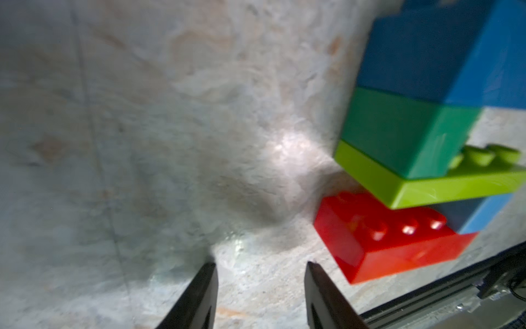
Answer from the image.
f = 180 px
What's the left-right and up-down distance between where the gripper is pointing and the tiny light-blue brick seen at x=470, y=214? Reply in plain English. Approximately 84 mm right and 40 mm up.
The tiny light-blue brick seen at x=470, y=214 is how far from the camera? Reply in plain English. The depth is 73 mm.
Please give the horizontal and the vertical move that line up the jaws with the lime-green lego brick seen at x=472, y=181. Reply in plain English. Correction is 72 mm right and 56 mm up.
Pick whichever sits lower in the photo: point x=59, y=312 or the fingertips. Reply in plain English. In the photo, point x=59, y=312 appears lower than the fingertips.
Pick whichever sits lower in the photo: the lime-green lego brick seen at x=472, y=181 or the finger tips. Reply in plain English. In the photo, the finger tips appear lower than the lime-green lego brick seen at x=472, y=181.
